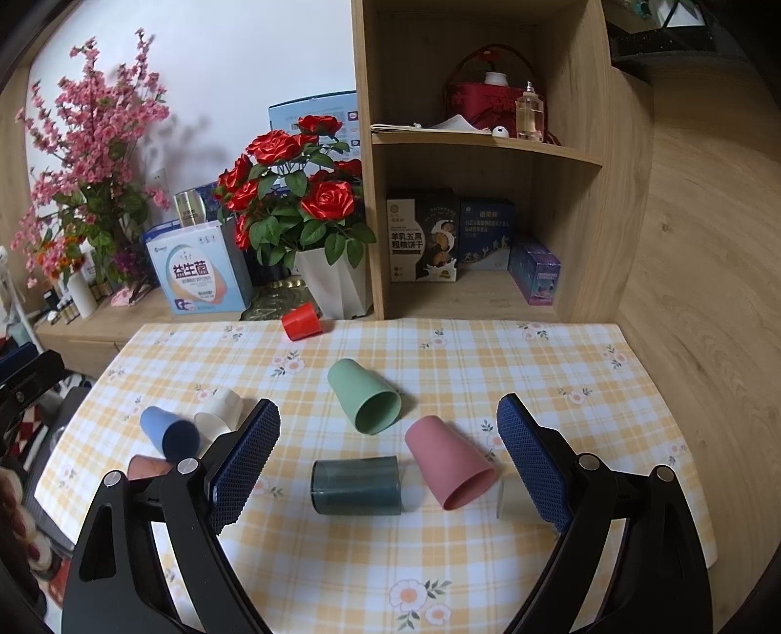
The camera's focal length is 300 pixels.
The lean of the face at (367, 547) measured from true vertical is 90°.
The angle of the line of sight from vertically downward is 56°.
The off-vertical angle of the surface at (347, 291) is 10°.
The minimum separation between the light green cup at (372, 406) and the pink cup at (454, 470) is 5.2 centimeters.
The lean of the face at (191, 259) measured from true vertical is 1°.
